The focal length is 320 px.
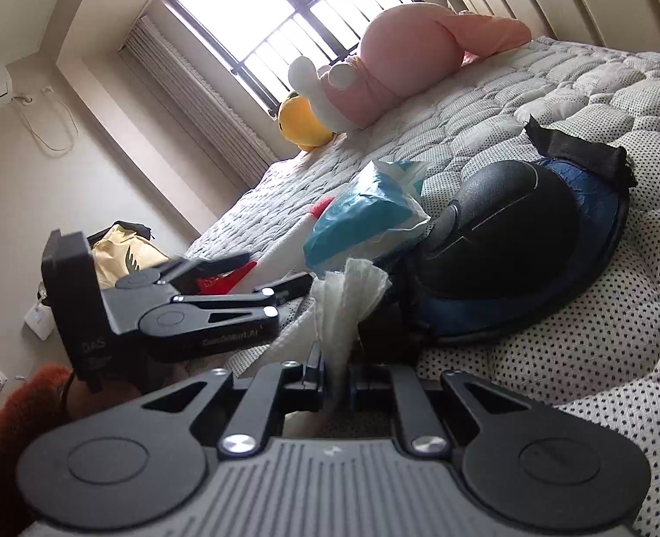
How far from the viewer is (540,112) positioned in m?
0.205

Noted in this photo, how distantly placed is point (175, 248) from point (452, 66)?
183.8cm

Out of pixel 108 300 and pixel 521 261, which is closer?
pixel 521 261

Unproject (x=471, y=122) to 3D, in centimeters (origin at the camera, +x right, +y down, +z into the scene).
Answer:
(14.3, -15.0, 28.5)

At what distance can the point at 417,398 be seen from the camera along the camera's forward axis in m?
0.073

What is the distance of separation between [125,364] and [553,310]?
212mm

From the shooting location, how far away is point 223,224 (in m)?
1.254

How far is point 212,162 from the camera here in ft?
7.587

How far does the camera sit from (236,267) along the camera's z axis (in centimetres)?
28.1

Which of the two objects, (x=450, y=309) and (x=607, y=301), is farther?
(x=450, y=309)

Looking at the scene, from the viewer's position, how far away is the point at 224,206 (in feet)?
7.398

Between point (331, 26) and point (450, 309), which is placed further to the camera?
point (331, 26)

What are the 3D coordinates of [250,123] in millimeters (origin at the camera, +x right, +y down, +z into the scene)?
(-593, -1074, 2197)

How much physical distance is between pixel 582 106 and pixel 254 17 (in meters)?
2.401

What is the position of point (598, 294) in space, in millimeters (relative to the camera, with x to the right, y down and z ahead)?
(92, 9, 83)

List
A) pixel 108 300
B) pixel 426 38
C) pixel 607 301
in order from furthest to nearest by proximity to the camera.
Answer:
pixel 426 38
pixel 108 300
pixel 607 301

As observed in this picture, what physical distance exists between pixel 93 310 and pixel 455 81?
1.992 ft

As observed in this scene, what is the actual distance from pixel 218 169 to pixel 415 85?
209.1cm

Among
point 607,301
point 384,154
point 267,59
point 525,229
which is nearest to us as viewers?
point 607,301

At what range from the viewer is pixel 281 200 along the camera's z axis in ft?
2.222

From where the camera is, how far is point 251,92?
6.791ft

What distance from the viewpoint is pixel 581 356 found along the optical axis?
0.075 m

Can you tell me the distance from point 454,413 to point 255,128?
2.471m
